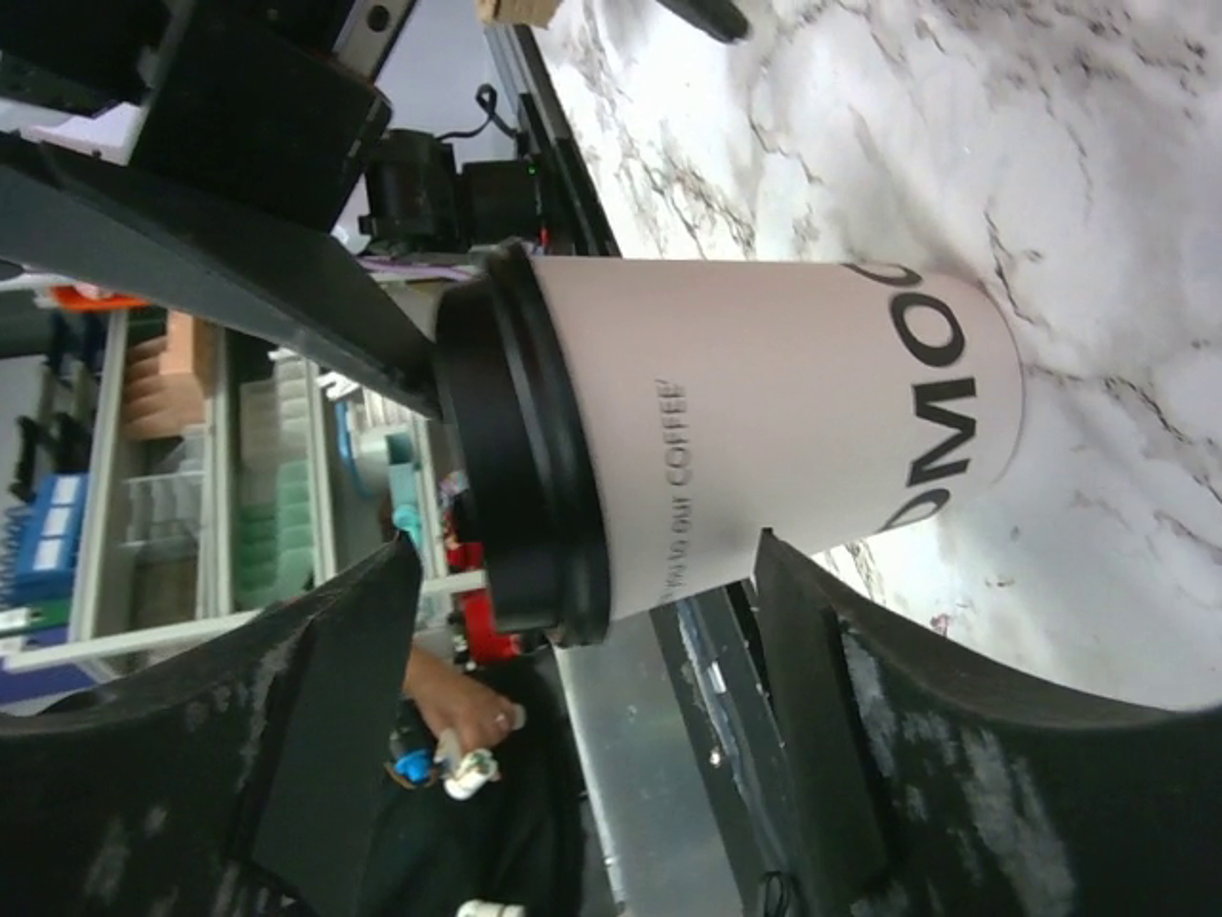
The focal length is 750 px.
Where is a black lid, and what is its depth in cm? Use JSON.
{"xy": [510, 411], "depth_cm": 13.3}
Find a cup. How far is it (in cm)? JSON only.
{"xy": [652, 411], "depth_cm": 13.6}
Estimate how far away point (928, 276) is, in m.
0.182
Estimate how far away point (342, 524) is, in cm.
244.1
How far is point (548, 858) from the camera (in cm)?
101.6
